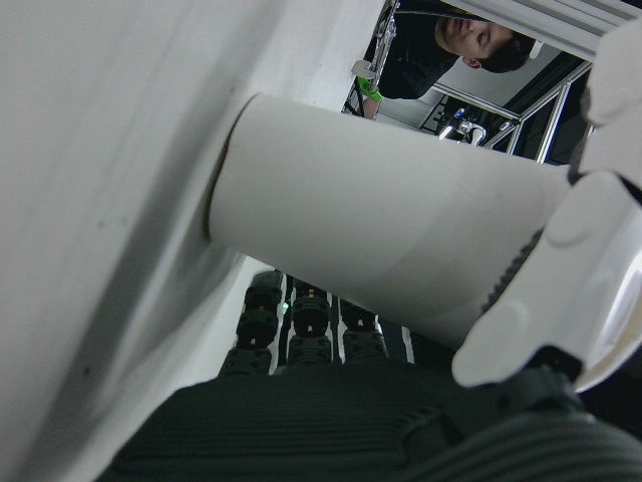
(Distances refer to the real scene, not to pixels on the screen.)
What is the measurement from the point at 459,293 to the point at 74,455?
10.6 cm

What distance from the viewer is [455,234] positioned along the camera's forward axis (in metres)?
0.116

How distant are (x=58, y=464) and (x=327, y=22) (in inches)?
7.74

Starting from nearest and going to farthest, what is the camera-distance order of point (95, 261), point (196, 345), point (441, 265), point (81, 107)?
1. point (81, 107)
2. point (95, 261)
3. point (441, 265)
4. point (196, 345)

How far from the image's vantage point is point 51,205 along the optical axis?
68 millimetres

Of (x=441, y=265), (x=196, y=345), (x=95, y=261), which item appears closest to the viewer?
(x=95, y=261)

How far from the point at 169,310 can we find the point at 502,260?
101mm

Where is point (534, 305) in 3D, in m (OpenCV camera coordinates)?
(0.034, 0.010, 0.075)

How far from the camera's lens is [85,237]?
81 millimetres

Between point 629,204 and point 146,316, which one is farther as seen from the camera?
point 146,316

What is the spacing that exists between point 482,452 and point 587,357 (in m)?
0.023

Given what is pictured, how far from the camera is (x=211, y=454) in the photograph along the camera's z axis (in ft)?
0.241

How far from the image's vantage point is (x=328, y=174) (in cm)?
12.6

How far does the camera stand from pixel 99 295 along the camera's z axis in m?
0.096

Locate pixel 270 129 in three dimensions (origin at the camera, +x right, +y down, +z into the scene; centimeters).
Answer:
(-1.5, -3.3, 13.4)

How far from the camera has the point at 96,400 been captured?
118 mm

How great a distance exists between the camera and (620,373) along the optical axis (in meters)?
0.131

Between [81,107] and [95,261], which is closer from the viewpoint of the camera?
[81,107]

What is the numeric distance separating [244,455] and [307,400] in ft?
0.052

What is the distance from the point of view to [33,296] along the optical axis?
0.073m

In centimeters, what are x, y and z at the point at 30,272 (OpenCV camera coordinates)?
(-4.4, 0.4, 6.9)

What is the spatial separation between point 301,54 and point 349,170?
8.5 centimetres
